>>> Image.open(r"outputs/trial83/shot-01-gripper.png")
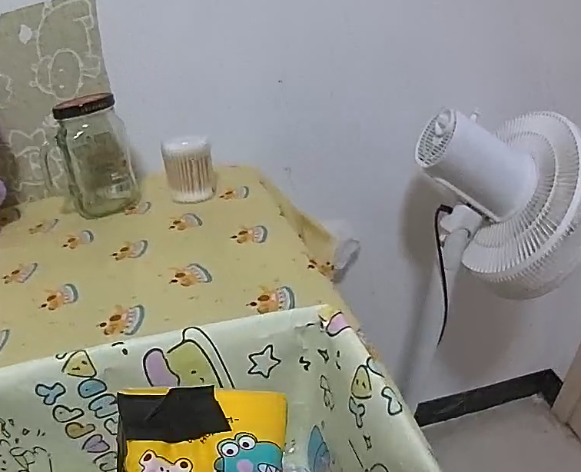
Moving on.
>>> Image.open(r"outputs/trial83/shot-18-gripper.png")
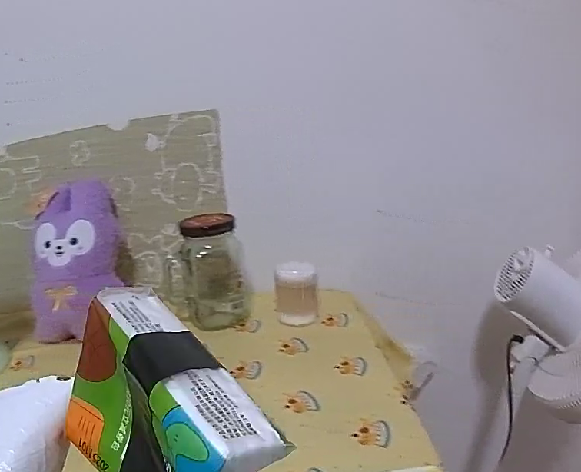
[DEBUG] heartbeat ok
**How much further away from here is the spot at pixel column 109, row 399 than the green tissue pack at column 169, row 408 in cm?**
approx. 2.9 centimeters

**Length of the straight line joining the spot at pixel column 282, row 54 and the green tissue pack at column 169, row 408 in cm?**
approx. 62.2 centimeters

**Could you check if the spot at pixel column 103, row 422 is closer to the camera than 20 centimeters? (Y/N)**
Y

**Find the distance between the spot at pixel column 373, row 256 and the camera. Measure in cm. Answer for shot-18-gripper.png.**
approx. 73.7 centimeters

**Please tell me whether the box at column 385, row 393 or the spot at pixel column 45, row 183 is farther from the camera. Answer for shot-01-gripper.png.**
the spot at pixel column 45, row 183

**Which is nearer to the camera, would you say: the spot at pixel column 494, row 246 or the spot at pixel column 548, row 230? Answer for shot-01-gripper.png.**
the spot at pixel column 548, row 230

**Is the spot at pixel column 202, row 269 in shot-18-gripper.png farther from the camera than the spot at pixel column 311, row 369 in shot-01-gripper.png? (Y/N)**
Y

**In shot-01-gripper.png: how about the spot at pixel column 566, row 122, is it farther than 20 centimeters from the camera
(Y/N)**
Y

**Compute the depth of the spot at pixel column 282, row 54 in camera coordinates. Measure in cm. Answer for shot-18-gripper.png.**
approx. 64.1 centimeters

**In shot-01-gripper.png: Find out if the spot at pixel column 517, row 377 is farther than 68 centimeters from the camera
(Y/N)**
Y

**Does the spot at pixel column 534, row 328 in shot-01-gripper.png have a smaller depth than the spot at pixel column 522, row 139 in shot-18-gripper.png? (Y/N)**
N

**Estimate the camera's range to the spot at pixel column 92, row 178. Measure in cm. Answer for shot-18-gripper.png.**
approx. 63.9 centimeters

